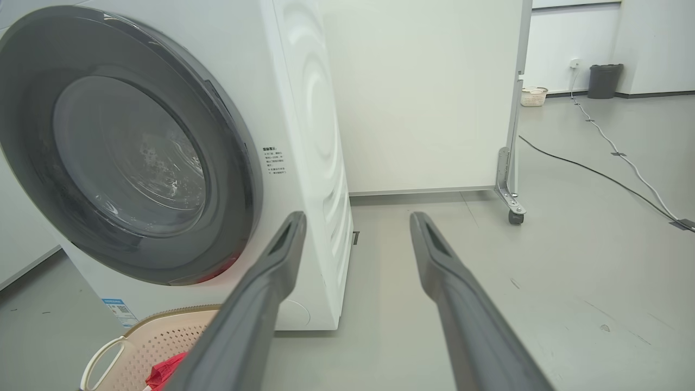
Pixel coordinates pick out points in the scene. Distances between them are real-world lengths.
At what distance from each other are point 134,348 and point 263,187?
43.2cm

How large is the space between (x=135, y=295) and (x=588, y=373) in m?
0.925

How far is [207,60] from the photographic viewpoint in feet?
1.138

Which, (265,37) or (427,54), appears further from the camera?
(427,54)

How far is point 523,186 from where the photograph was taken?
1070 millimetres

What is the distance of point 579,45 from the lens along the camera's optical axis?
2.189 meters

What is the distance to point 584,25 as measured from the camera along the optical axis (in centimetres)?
211.4

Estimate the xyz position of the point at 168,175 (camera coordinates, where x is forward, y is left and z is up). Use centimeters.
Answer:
(47.3, 32.4, 7.5)

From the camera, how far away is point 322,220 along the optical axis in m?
0.518

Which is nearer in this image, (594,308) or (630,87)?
(594,308)

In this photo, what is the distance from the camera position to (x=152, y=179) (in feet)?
1.596

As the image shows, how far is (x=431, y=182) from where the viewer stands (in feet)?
3.304

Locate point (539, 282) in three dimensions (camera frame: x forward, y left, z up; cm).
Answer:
(64.4, -47.6, -16.4)

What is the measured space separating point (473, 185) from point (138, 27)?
100.0cm

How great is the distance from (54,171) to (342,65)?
2.561 feet

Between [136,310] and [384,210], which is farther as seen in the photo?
[384,210]

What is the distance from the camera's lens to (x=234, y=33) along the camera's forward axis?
331 mm
